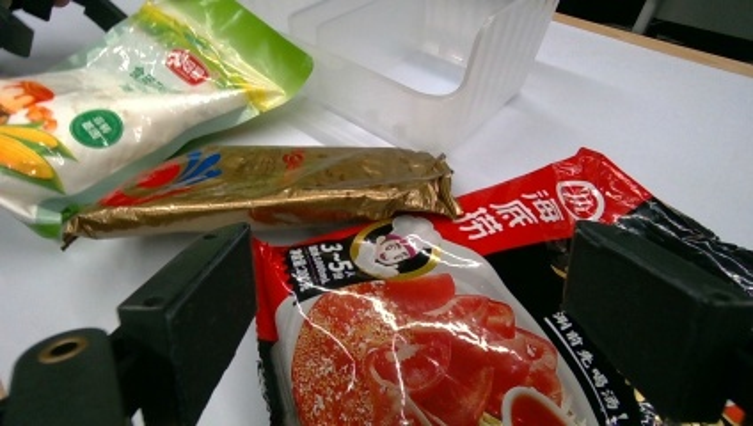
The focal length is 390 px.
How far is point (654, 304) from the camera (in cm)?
6.8
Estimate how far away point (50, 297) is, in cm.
19.7
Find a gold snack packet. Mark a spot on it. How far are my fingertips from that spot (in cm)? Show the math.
Where the fingertips would meet: at (406, 235), depth ≈ 11.2 cm
Gold snack packet: at (272, 187), depth ≈ 18.3 cm
Ahead = object depth − fingertip depth = 18.3 − 11.2 = 7.1 cm
Right of the fingertips ≈ -5.8 cm
Down from the fingertips ≈ -1.9 cm
Distance = √(ahead² + right² + down²) = √(7.1² + (-5.8)² + (-1.9)²) = 9.4 cm
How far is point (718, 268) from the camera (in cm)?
16.2
